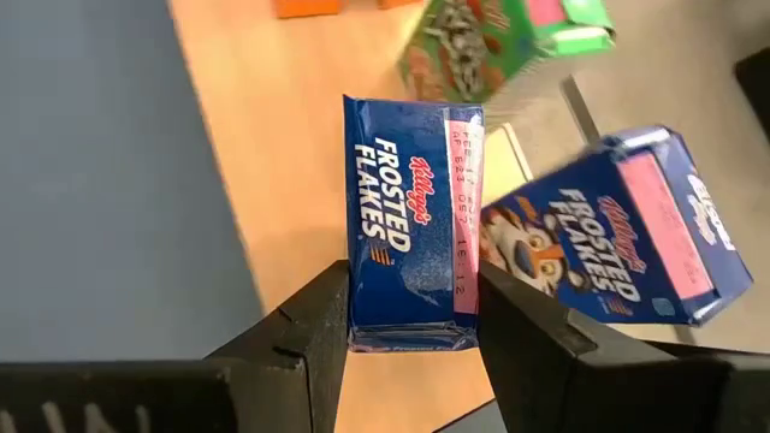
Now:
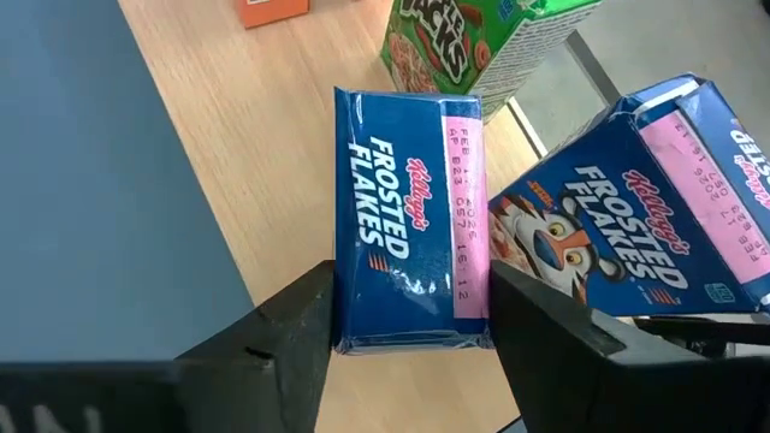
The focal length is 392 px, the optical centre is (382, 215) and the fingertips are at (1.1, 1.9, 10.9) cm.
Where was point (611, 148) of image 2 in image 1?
[592, 176]
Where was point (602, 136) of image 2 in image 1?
[586, 165]
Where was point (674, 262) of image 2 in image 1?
[631, 279]
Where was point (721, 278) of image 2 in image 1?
[666, 295]
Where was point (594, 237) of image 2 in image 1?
[568, 251]
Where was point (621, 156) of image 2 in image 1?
[599, 184]
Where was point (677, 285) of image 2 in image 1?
[631, 298]
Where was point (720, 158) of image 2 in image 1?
[678, 196]
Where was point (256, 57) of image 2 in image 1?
[285, 47]
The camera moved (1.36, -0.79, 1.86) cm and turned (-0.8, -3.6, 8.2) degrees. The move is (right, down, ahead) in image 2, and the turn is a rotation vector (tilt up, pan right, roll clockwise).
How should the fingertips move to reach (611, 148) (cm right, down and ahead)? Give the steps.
Same point in image 1: (592, 176)
Lens distortion: small
Without the rotation = (592, 176) rotated by (0.8, 3.6, -8.2) degrees = (617, 136)
Parallax in y = 136 - 148 = -12 px
Pixels from centre = 136 - 215 = -79 px
Depth = (focal length * move down - pixels from centre * move ahead) / parallax = (392 * (-0.79) - (-79) * 1.86) / (-12) = (-309.68 - (-146.94)) / (-12) = -162.74 / (-12) = 13.6 cm
Right of the camera = (x - centre x) * depth / focal length = (611 - 382) * 13.6 / 392 = 7.9 cm
Down from the camera = (y - centre y) * depth / focal length = (148 - 215) * 13.6 / 392 = -2.3 cm
Offset = (right, down, depth) - fingertips = (7.9, -2.3, 13.6) - (1.1, 1.9, 10.9) = (6.8, -4.2, 2.7) cm
Between the fingers? no
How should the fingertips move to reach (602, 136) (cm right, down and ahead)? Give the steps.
Same point in image 1: (586, 165)
Lens distortion: small
Without the rotation = (586, 165) rotated by (0.8, 3.6, -8.2) degrees = (609, 126)
Parallax in y = 126 - 136 = -10 px
Pixels from centre = 126 - 215 = -89 px
Depth = (focal length * move down - pixels from centre * move ahead) / parallax = (392 * (-0.79) - (-89) * 1.86) / (-10) = (-309.68 - (-165.54)) / (-10) = -144.14 / (-10) = 14.4 cm
Right of the camera = (x - centre x) * depth / focal length = (602 - 382) * 14.4 / 392 = 8.1 cm
Down from the camera = (y - centre y) * depth / focal length = (136 - 215) * 14.4 / 392 = -2.9 cm
Offset = (right, down, depth) - fingertips = (8.1, -2.9, 14.4) - (1.1, 1.9, 10.9) = (7.0, -4.8, 3.5) cm
Between the fingers? no
